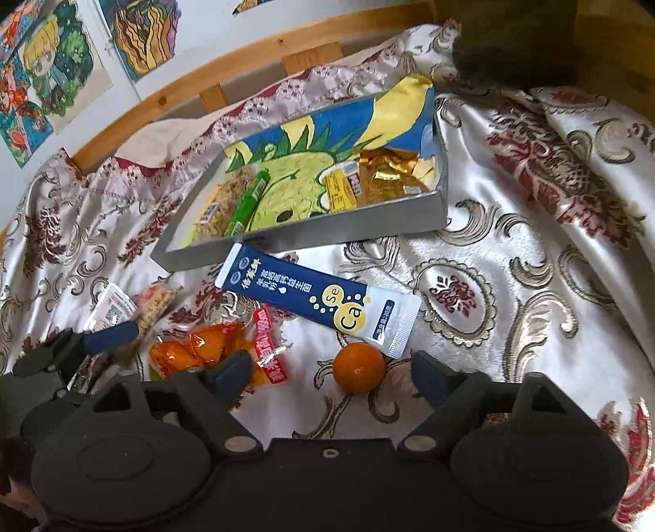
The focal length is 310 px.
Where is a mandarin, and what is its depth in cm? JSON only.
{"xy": [358, 368], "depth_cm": 18.8}
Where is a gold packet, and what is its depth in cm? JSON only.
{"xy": [385, 169], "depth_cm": 26.5}
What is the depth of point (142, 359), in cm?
25.4
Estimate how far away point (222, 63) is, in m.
0.48
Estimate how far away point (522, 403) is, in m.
0.07
